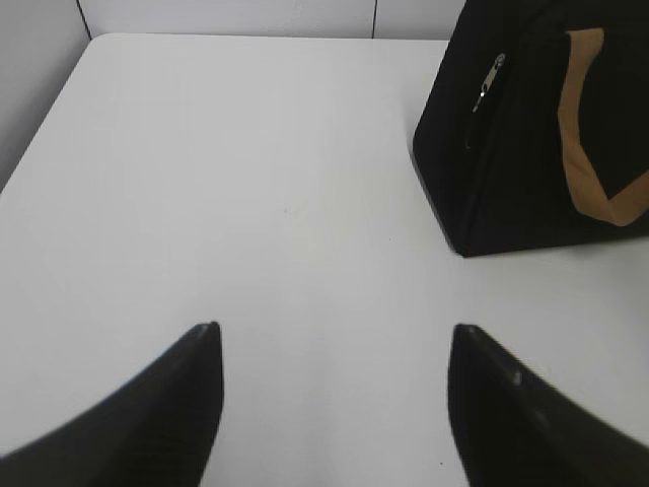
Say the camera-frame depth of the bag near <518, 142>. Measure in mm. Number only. 317
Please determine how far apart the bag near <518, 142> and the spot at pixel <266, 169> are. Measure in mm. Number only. 221
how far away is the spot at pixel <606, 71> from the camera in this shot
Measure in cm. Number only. 29
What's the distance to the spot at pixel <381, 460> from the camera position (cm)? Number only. 28
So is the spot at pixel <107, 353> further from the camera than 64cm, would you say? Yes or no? no
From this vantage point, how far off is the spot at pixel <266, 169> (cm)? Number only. 45
